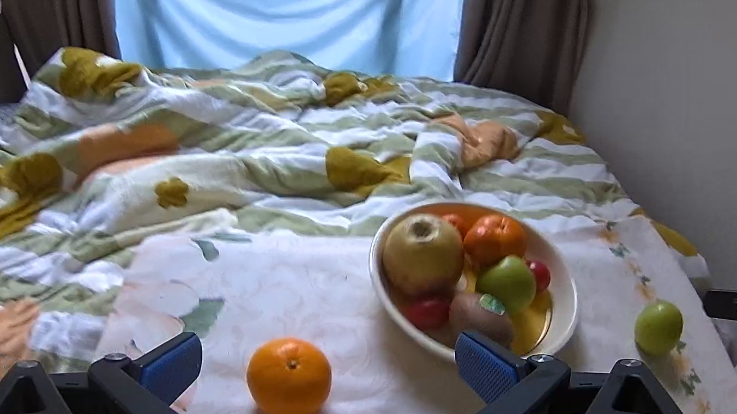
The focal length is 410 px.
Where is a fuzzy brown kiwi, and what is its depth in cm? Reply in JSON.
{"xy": [482, 318], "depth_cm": 27.8}
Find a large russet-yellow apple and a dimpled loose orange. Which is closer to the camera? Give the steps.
Large russet-yellow apple: pixel (422, 255), depth: about 31.8 cm
Dimpled loose orange: pixel (287, 378), depth: about 24.7 cm
Comparison: 24.7 < 31.8
Answer: dimpled loose orange
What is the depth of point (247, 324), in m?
0.327
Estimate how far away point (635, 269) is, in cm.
39.0
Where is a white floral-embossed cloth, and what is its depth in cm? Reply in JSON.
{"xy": [327, 292], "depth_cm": 35.7}
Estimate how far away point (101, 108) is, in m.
0.844
